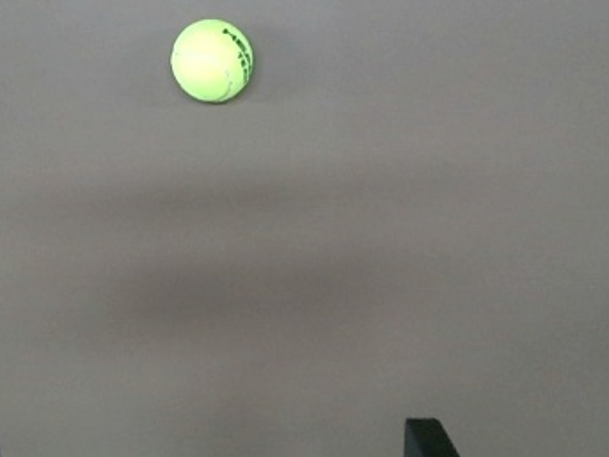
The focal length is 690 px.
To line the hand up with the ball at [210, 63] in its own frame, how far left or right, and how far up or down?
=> Move the gripper 1.9 centimetres to the left and 11.2 centimetres up.
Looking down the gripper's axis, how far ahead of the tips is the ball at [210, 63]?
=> Roughly 38.3 centimetres ahead of the tips.
